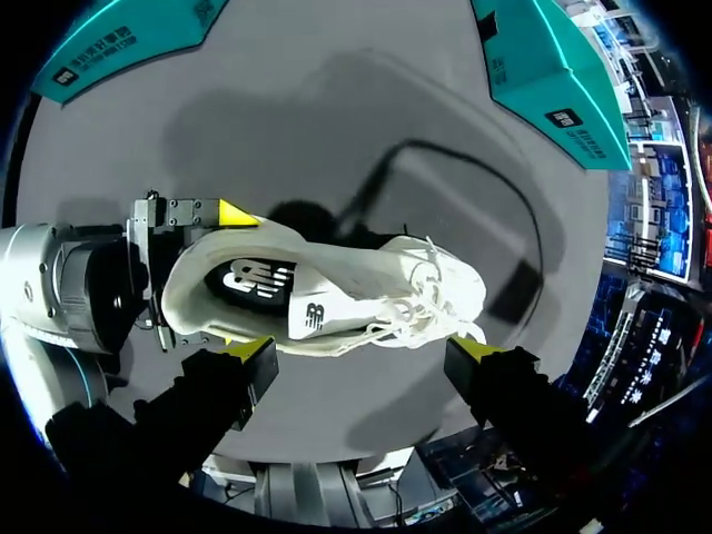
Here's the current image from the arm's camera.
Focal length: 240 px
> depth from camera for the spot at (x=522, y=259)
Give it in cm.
About 31.0 cm.
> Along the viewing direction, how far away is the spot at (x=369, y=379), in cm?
Maybe 27.5 cm.
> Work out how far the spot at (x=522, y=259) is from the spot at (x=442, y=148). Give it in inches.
About 8.6 in, straight-line.
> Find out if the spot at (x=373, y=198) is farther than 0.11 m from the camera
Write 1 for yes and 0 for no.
1
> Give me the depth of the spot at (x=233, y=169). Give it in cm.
Close to 19.5 cm.
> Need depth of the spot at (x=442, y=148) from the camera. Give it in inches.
Approximately 9.6 in.
